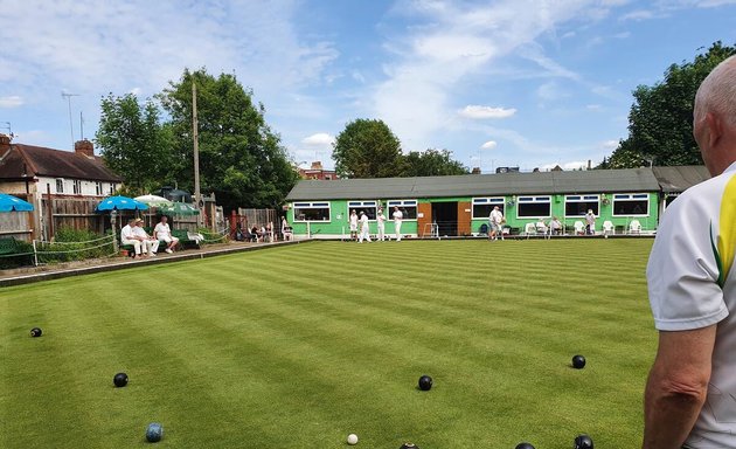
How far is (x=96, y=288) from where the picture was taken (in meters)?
11.3

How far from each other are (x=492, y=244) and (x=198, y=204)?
1619 centimetres

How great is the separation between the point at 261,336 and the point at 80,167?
49177 mm

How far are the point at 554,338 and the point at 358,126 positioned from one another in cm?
7543

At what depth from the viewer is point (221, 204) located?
47406mm

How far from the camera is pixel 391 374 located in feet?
15.8

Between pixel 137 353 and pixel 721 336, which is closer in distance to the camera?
pixel 721 336

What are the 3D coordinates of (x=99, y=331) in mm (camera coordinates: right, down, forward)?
(-3962, 1580, 6977)

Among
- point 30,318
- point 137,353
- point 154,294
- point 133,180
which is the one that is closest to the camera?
point 137,353

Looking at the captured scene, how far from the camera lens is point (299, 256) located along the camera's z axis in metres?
18.4

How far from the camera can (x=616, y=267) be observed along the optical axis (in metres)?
12.4

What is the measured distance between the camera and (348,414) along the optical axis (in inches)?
154

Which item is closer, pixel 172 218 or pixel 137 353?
pixel 137 353

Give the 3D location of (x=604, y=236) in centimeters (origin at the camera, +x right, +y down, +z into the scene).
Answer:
(1418, 74, 2830)

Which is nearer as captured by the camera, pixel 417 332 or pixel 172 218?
pixel 417 332

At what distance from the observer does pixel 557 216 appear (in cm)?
3158

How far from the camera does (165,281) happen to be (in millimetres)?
12188

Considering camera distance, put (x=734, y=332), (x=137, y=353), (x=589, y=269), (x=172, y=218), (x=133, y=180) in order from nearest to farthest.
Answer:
(x=734, y=332)
(x=137, y=353)
(x=589, y=269)
(x=172, y=218)
(x=133, y=180)

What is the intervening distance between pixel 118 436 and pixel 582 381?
4.04 m

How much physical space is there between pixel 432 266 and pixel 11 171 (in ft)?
139

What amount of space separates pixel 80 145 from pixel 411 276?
53301mm

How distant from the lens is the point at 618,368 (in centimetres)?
478

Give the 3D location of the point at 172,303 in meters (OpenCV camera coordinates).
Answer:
(-3.73, 1.50, 9.00)
